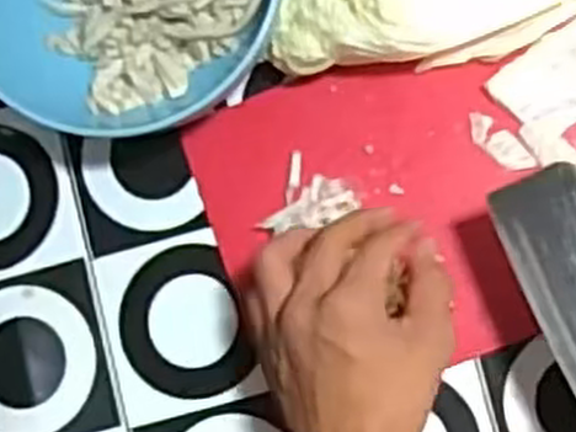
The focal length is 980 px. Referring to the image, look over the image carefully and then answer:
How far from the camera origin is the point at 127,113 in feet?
1.806

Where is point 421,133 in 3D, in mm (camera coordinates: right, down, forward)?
(74, -46, 537)

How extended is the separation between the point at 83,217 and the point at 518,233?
0.262 m

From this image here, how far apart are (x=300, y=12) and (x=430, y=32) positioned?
0.226 ft

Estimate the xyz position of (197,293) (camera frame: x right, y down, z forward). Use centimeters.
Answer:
(-5.0, 4.4, 56.6)

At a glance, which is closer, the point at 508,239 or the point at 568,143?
the point at 508,239

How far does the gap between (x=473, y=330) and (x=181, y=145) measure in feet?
0.648

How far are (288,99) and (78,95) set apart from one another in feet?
0.379

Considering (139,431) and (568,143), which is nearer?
(568,143)

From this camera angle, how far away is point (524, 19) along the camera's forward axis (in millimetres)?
511

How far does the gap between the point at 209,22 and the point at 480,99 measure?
0.506 ft

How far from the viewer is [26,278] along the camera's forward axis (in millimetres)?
591

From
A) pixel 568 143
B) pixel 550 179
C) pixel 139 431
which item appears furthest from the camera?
pixel 139 431

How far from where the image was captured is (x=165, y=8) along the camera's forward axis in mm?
549

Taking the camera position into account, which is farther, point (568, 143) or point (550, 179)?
point (568, 143)

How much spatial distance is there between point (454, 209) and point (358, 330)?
0.132 meters

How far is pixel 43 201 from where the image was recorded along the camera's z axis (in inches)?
23.39

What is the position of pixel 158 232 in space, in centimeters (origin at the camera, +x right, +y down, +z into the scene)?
(-7.3, 0.9, 57.5)

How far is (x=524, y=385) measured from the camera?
20.65 inches

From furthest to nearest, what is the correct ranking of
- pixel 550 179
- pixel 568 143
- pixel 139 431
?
pixel 139 431, pixel 568 143, pixel 550 179

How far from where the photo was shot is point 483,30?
510 millimetres

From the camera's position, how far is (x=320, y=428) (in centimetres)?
43.5

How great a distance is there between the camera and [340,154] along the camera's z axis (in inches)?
21.62
